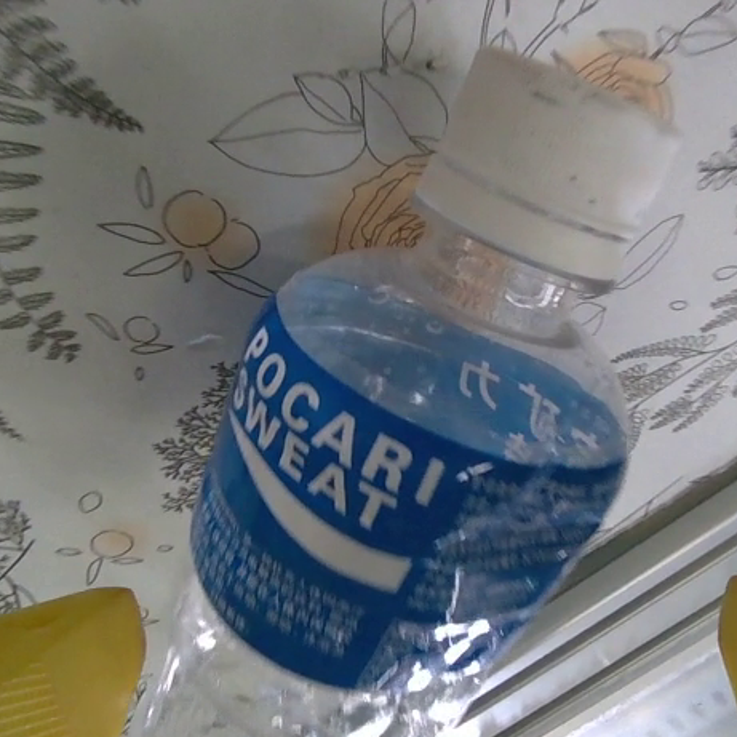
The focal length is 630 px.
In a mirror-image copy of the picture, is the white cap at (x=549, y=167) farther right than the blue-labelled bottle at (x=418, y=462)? No.
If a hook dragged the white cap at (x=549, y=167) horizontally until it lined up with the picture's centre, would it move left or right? Left.
